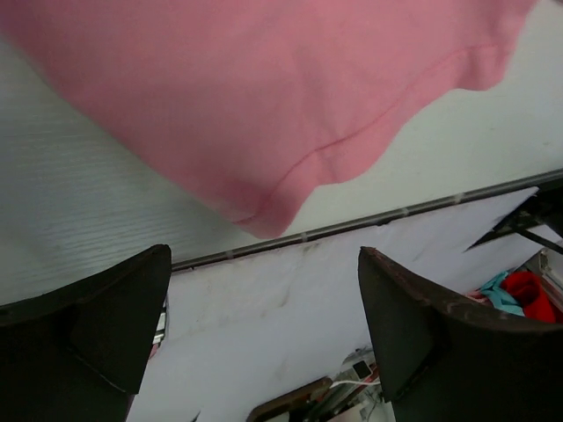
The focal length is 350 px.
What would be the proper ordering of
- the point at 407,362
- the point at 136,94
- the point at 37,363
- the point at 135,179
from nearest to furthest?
the point at 37,363
the point at 407,362
the point at 136,94
the point at 135,179

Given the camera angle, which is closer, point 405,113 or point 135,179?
point 135,179

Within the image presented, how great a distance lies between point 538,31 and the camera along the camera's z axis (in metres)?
0.183

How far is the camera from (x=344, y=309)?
387mm

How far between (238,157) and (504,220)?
0.377 metres

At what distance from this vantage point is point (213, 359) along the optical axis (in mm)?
324

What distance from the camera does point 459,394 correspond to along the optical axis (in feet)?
0.223

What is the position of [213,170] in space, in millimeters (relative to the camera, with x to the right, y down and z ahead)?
(-27, -19, 151)

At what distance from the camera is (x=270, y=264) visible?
0.755 ft

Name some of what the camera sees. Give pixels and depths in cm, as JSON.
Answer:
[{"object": "sleeve hem", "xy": [298, 171], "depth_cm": 17.7}]

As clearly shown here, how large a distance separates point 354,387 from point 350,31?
816 mm

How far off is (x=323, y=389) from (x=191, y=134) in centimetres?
64.5

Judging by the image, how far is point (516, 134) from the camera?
262 mm

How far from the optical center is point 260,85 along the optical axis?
0.431 feet

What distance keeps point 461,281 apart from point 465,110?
1.513 ft

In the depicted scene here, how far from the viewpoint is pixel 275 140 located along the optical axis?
0.155m

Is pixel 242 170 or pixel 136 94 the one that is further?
pixel 242 170

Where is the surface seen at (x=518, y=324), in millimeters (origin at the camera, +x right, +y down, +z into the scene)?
(46, 21, 65)
